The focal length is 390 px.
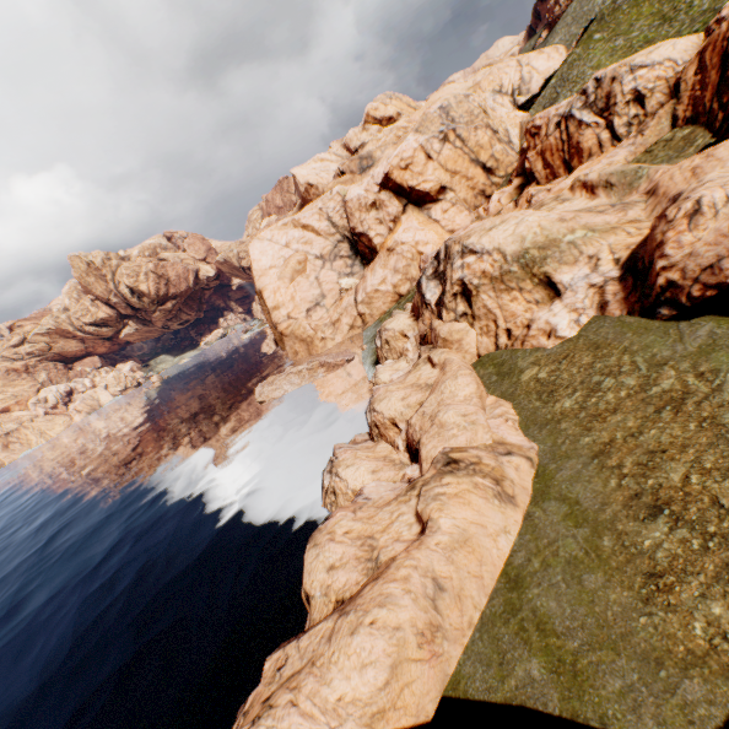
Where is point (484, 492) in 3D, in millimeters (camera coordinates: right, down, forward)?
(4169, 4488, 13678)

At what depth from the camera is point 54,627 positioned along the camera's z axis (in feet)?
81.9

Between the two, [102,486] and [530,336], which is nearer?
[530,336]

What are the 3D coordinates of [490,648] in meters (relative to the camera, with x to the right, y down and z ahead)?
(3.71, 8.41, 11.48)

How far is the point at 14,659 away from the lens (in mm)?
23863

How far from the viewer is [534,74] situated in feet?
232

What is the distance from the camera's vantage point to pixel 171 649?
18.6m

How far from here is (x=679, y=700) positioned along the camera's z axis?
817 cm

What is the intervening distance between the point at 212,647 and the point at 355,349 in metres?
36.9

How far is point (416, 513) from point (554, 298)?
15.8 meters

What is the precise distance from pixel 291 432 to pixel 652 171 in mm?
34116

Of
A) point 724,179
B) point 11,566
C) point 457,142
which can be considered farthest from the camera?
point 457,142

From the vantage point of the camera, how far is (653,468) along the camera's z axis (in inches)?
496

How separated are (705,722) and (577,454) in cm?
821

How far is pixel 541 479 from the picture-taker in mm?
15176

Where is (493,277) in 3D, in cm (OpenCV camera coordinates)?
(797, -532, 2448)

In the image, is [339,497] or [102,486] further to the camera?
[102,486]

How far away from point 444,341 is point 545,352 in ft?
22.7

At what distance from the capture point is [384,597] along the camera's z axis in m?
9.75

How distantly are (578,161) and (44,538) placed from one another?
2716 inches

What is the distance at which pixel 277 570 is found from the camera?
20236 mm

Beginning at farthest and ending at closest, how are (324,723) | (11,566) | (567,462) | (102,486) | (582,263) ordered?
(102,486) > (11,566) > (582,263) > (567,462) > (324,723)

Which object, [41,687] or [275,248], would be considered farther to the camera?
[275,248]
